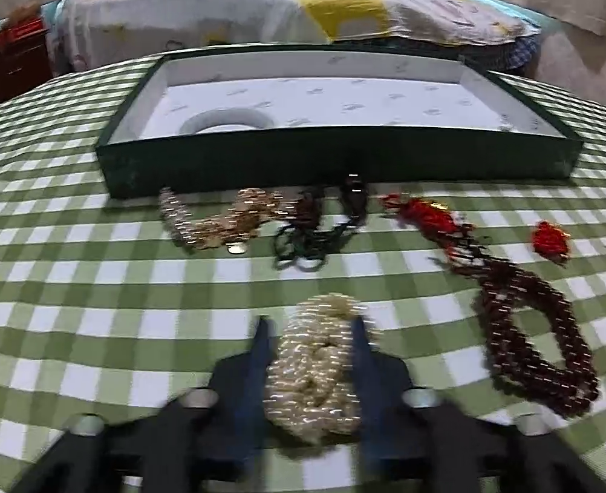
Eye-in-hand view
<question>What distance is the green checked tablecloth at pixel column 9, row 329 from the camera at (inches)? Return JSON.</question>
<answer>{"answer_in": 5.0}</answer>
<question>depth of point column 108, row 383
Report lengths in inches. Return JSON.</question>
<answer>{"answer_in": 4.6}</answer>
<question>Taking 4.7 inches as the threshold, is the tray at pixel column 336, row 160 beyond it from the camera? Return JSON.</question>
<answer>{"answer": true}</answer>
